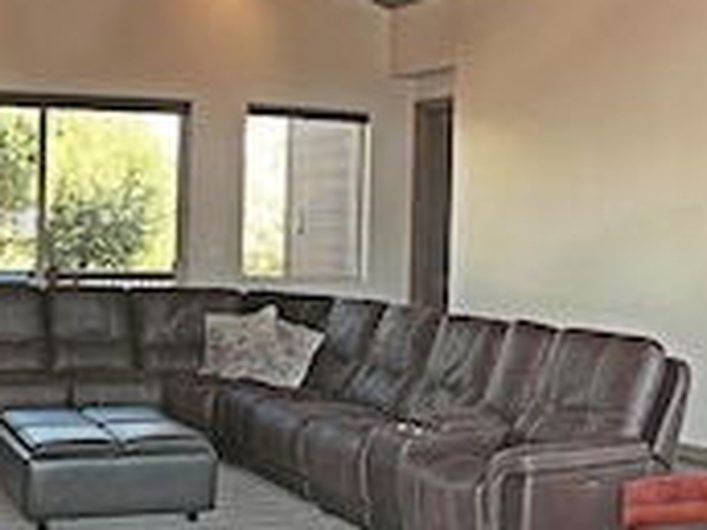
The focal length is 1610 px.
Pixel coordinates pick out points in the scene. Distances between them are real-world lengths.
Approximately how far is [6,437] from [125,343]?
226 centimetres

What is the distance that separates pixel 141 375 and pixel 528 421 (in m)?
3.43

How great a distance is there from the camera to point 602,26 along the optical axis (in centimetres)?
992

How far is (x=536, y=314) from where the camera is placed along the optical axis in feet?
35.1

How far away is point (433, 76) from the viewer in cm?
1274

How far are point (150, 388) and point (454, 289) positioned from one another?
10.0 ft

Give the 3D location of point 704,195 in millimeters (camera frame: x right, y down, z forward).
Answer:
(1992, -399, 8987)

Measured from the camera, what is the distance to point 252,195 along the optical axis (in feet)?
42.4

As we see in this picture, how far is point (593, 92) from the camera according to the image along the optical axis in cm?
1001

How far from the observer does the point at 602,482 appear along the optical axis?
589 centimetres

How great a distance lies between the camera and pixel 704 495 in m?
4.97

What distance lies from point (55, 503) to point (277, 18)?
6493 mm

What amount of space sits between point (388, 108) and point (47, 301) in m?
4.09

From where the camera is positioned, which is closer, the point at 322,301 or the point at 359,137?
the point at 322,301

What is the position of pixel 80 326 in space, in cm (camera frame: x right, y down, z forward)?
(-155, 36, 987)

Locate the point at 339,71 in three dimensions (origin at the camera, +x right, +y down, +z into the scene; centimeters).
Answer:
(-9, -153, 1298)

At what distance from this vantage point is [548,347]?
6.84 m

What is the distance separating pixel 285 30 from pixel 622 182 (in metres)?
3.97

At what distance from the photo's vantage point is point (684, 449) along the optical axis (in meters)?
9.17

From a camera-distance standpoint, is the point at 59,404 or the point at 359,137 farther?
the point at 359,137
